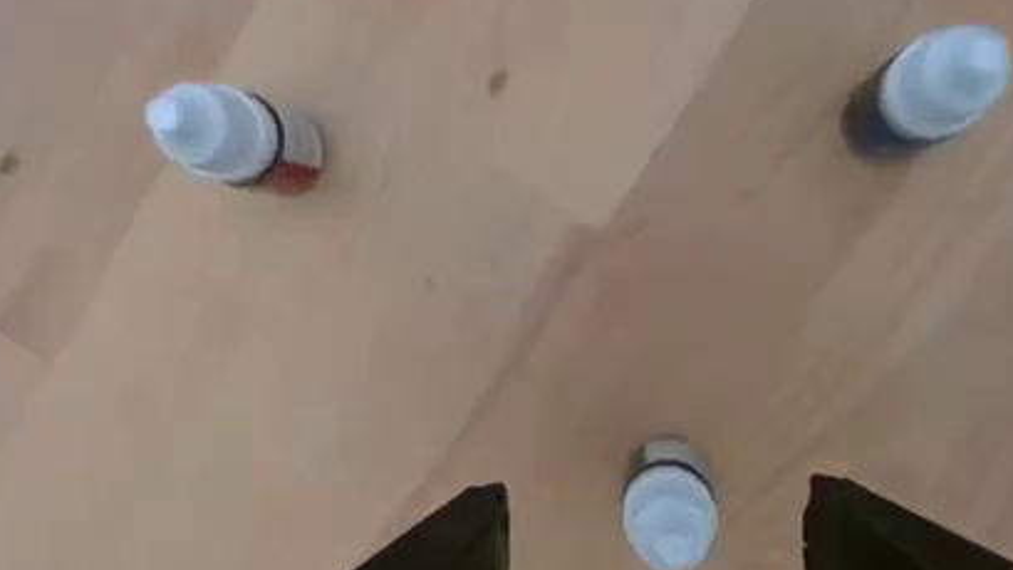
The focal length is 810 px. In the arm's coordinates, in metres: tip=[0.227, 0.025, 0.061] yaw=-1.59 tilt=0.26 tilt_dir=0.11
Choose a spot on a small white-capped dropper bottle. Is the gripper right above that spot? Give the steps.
Small white-capped dropper bottle: pixel (672, 514)
Going straight down, the gripper lands at: (633, 409)
Offset right in the image ≈ 0.006 m
Offset up in the image ≈ -0.013 m
Image right, in the arm's axes = (cos(yaw), sin(yaw)) = (cos(-1.59), sin(-1.59)) = (-0.019, -1.000)
Image up, in the arm's axes = (-sin(yaw), cos(yaw)) = (1.000, -0.019)
Move = offset right × image right + offset up × image up = 0.006 × (-0.019, -1.000) + (-0.013) × (1.000, -0.019) = (-0.013, -0.006) m
New position = tip + move = (0.227, 0.025) + (-0.013, -0.006) = (0.214, 0.019) m
Length of the move = √((-0.013)² + (-0.006)²) = 0.014 m
Lined up (within 0.02 m)? 0.014 < 0.02, so yes
